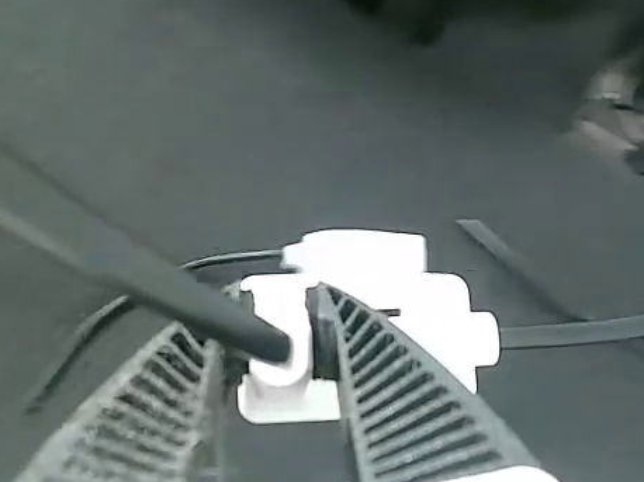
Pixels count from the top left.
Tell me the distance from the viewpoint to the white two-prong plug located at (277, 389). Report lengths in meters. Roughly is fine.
0.12
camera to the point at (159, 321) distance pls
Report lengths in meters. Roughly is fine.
0.28
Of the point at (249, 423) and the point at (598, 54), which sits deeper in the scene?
point at (598, 54)
